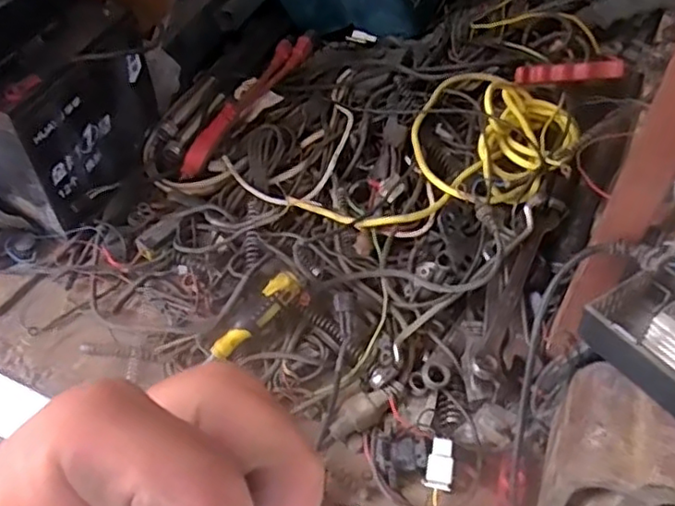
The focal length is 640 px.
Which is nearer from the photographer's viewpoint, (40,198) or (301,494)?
(301,494)

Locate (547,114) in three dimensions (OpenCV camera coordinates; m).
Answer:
(0.201, -0.134, 0.626)

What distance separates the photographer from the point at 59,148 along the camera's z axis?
56.8cm

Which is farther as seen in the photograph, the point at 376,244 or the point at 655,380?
the point at 376,244

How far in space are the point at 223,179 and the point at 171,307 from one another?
144mm

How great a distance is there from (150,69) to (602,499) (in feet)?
1.81

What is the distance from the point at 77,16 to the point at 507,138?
0.41 m

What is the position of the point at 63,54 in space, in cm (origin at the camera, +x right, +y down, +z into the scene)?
(-24.2, -17.5, 54.7)

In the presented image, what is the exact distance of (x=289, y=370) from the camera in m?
0.52

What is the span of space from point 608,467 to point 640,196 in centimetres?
15.3

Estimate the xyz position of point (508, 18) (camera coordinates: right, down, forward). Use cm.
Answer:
(19.4, -26.7, 73.8)

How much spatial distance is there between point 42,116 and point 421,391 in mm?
396

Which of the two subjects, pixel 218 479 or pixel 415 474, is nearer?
pixel 218 479

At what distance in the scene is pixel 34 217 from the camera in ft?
2.03

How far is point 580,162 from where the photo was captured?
567mm

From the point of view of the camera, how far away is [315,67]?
0.75 meters

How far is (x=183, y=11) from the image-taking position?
694 millimetres

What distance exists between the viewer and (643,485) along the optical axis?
34.0 cm

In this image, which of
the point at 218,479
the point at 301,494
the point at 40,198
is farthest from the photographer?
the point at 40,198

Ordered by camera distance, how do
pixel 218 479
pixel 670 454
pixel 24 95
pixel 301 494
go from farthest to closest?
pixel 24 95 > pixel 670 454 > pixel 301 494 > pixel 218 479

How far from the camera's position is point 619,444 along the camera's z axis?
1.183 ft

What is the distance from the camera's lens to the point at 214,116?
68.0 cm

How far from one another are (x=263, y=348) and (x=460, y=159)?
27.1 cm
